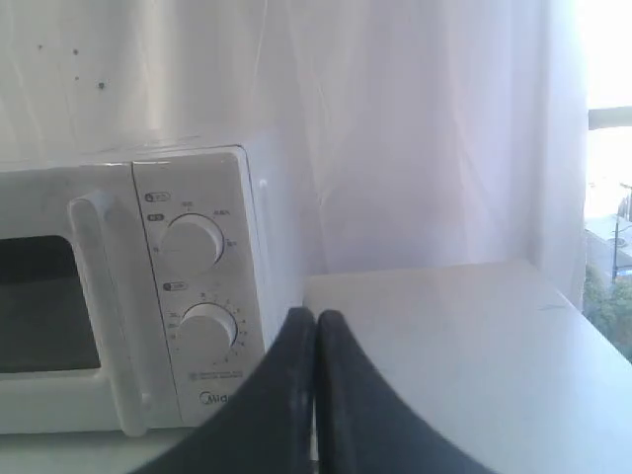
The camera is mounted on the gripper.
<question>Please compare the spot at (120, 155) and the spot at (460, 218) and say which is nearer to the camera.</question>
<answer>The spot at (120, 155).</answer>
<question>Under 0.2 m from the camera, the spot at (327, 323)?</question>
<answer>Yep.</answer>
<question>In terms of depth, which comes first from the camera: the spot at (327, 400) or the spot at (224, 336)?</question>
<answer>The spot at (327, 400).</answer>
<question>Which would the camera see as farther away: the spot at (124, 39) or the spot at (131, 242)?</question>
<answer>The spot at (124, 39).</answer>
